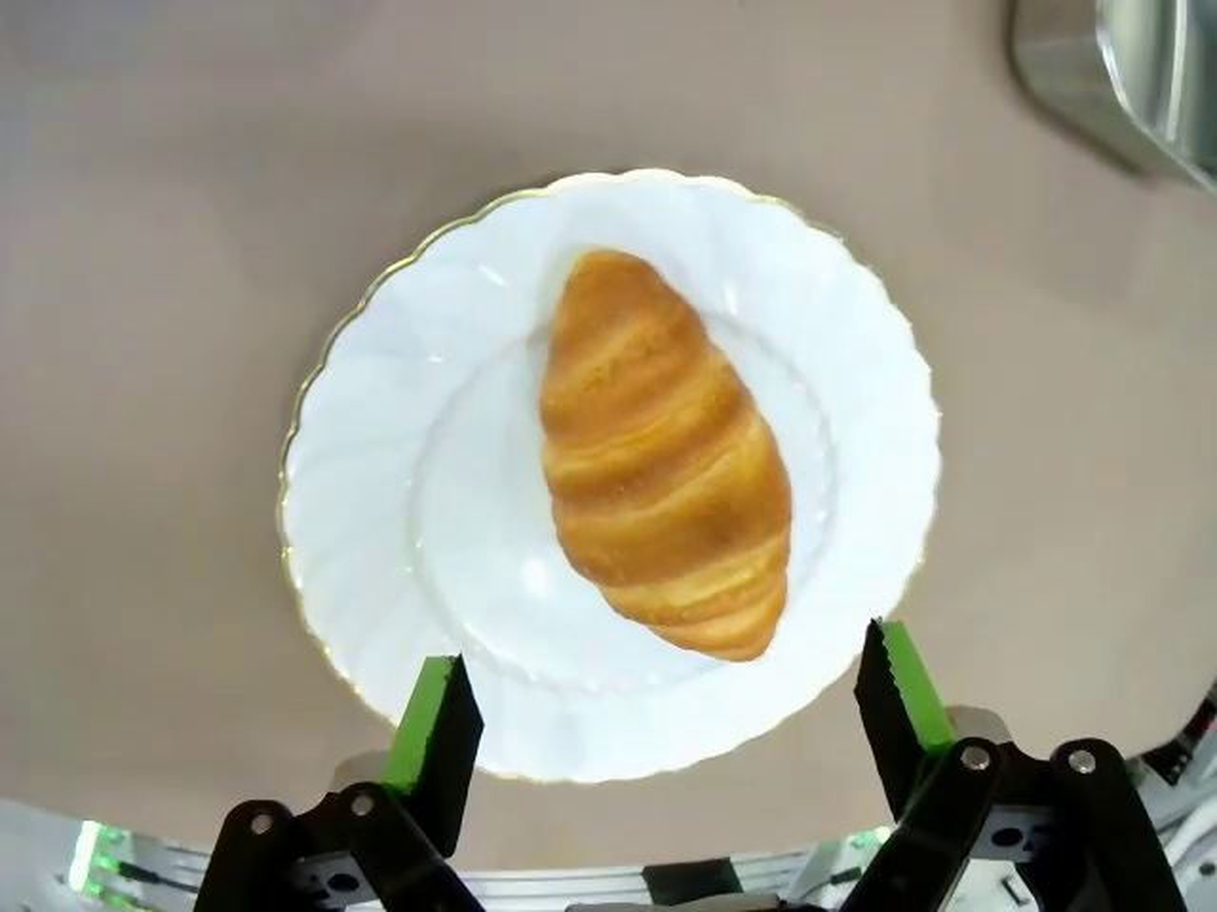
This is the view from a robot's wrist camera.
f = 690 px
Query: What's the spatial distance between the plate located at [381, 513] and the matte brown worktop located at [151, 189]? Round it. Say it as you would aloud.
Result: five inches
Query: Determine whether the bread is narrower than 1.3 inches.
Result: no
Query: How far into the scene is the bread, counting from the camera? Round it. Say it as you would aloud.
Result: seven inches
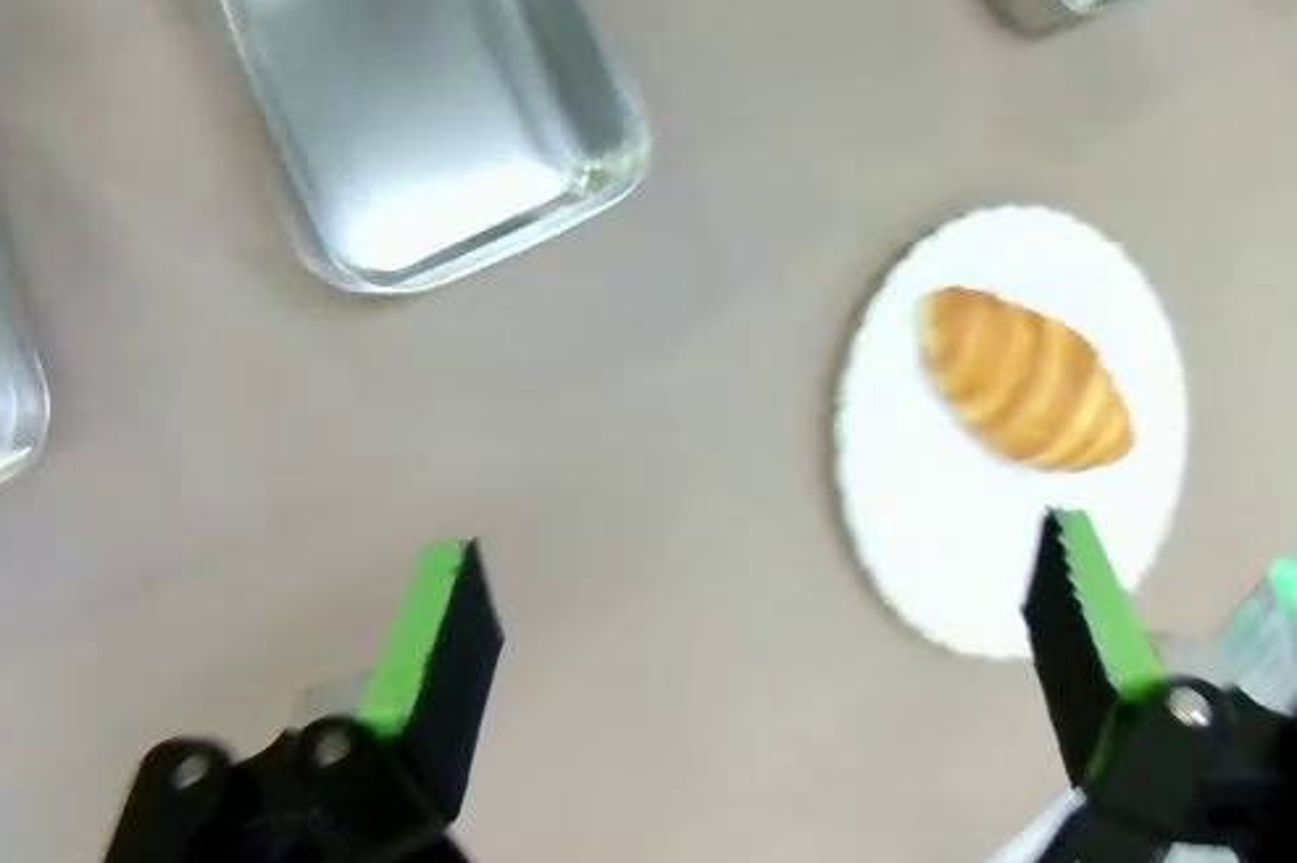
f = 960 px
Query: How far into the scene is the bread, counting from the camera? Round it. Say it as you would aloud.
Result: sixteen inches
